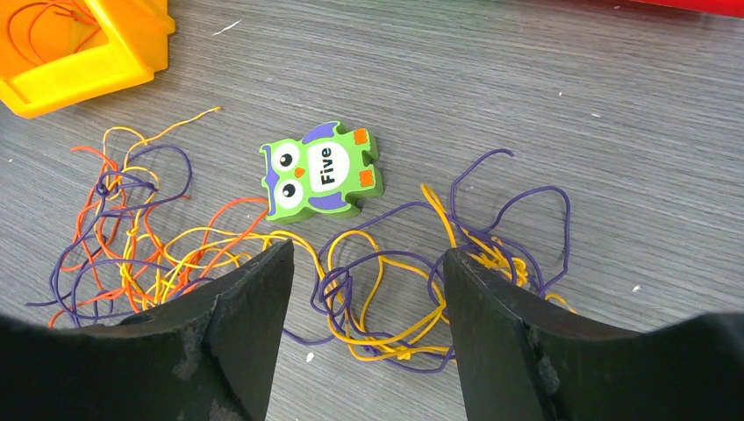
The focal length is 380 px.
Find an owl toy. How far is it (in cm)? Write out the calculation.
Location: (321, 171)
Opposite edges: (315, 127), (325, 213)
Size in pixels = √((325 - 315)² + (213 - 127)²) = 87 px
Physical size ≈ 5.2 cm
Distance = focal length · physical size / size in pixels = 380 · 5.2 / 87 = 22.7 cm
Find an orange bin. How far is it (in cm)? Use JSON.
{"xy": [117, 52], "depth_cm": 24.4}
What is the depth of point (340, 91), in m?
0.24
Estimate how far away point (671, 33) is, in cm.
19.8
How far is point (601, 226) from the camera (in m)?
0.19
